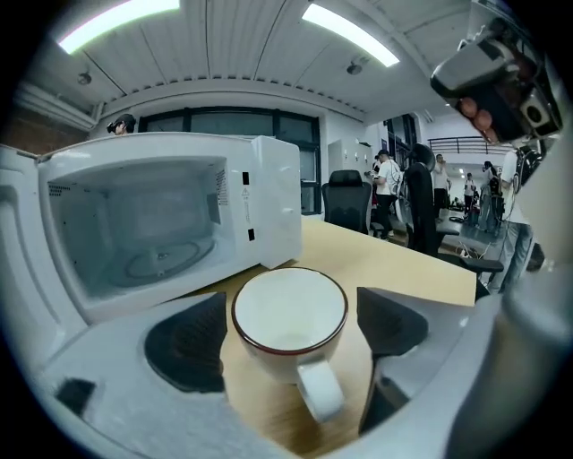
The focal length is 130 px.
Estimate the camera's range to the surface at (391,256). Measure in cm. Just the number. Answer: 29.2
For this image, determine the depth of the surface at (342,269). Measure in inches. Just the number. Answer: 10.4
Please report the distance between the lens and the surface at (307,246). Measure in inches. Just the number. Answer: 15.2
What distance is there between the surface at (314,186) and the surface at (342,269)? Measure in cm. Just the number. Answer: 276.3
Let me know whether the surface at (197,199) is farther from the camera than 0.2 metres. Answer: Yes
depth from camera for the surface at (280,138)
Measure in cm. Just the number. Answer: 235.5
